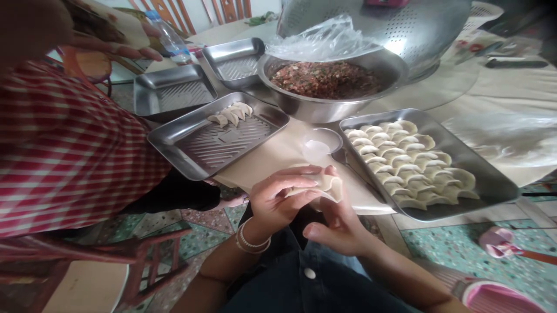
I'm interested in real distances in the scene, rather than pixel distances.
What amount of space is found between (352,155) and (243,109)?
0.296 metres

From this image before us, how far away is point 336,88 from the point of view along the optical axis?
305 millimetres

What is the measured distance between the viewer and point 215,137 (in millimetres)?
326

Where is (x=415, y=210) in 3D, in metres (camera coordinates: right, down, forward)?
(0.229, 0.123, 0.228)

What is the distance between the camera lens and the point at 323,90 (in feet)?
0.979

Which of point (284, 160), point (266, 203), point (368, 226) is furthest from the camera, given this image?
point (368, 226)

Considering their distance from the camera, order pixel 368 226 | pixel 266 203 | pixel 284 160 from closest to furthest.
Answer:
pixel 266 203, pixel 284 160, pixel 368 226

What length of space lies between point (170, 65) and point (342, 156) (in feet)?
2.104

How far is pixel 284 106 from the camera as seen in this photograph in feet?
0.940

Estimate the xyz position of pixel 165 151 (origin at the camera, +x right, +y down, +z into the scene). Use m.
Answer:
(-0.226, -0.009, 0.274)

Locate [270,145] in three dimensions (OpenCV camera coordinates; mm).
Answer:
(-18, -30, 311)

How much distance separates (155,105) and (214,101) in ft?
0.609

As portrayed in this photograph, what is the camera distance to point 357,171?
0.888 ft

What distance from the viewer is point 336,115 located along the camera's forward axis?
1.004 feet

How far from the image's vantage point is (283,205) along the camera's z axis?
149 millimetres

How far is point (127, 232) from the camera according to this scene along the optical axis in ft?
3.068

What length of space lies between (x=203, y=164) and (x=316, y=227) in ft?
0.864

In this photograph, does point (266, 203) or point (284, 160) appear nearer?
point (266, 203)

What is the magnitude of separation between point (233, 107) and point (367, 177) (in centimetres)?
37.0

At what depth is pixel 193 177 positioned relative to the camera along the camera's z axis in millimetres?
233

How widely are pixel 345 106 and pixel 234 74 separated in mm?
358
